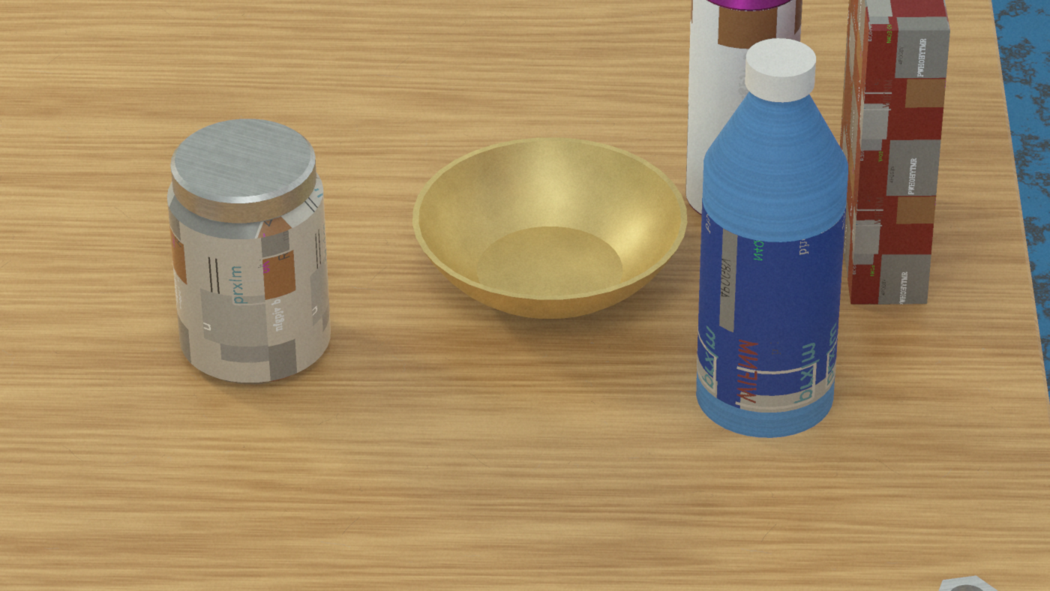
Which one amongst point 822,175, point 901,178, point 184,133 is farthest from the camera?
point 184,133

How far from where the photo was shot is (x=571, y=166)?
5.435 feet

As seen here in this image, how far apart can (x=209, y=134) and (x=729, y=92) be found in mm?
254

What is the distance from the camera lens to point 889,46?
1.52 meters

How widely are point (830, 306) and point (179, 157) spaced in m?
0.30

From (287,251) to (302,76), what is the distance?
0.27 metres

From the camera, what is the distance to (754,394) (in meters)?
1.52

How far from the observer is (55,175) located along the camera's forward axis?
169.8cm

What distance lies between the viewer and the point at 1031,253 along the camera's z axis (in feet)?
9.48

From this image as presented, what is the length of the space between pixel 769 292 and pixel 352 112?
340mm

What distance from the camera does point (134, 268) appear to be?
163.5 cm

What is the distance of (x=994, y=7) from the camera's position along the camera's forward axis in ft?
10.50

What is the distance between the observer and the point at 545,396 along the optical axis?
5.102ft

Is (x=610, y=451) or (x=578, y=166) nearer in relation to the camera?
(x=610, y=451)

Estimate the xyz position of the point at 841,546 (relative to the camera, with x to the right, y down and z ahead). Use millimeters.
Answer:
(139, 110, 1472)

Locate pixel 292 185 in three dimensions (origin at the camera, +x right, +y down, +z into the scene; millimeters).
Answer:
(-104, -49, 1504)

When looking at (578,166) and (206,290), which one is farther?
(578,166)
